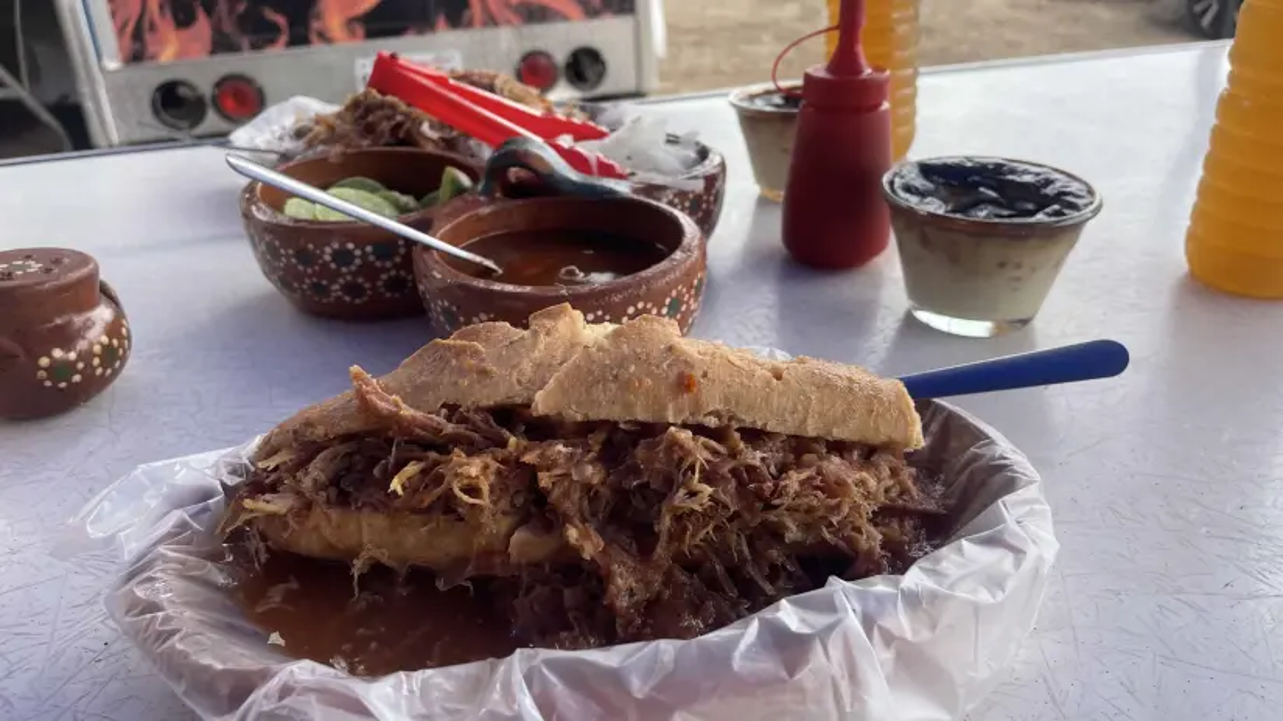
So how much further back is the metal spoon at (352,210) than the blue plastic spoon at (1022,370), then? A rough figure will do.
roughly 0.12 m
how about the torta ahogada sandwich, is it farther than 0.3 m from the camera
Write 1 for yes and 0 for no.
1
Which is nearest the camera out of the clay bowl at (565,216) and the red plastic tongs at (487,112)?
the clay bowl
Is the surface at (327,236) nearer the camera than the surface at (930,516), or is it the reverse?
the surface at (930,516)
